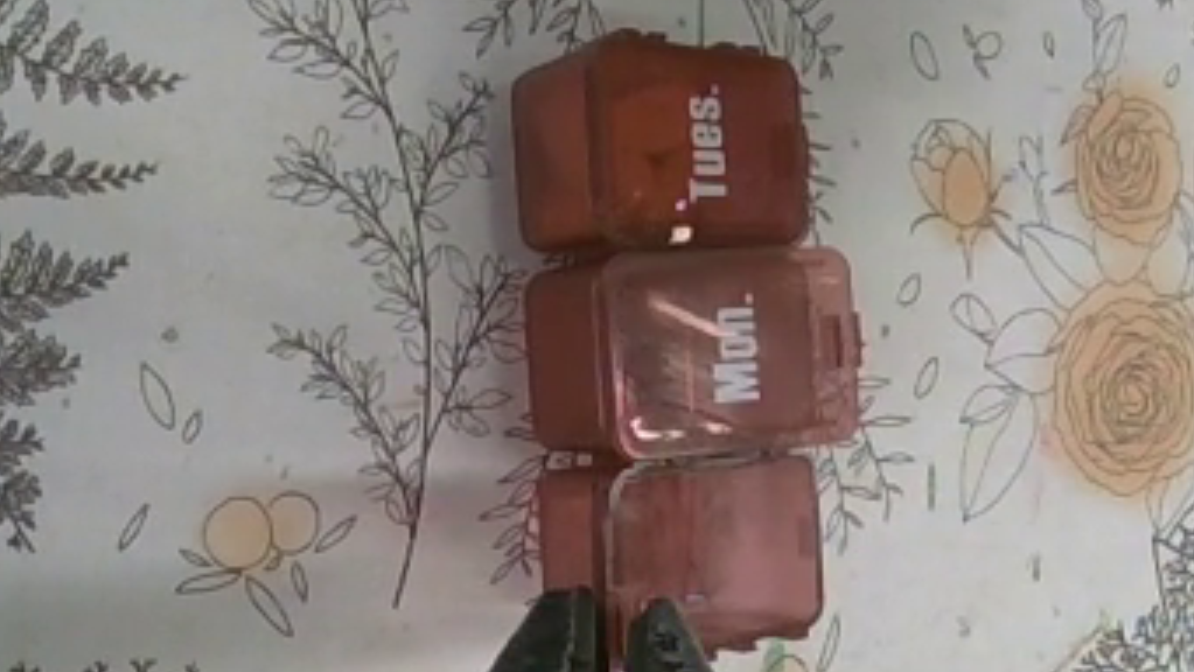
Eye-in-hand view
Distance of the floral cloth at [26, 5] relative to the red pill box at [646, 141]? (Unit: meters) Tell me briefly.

~0.082 metres

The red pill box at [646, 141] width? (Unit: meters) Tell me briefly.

0.028 metres or so.

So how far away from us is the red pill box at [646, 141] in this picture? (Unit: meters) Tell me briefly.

Roughly 0.176 metres from the viewpoint.

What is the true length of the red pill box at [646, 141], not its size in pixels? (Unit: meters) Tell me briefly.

I'd say 0.040 metres.

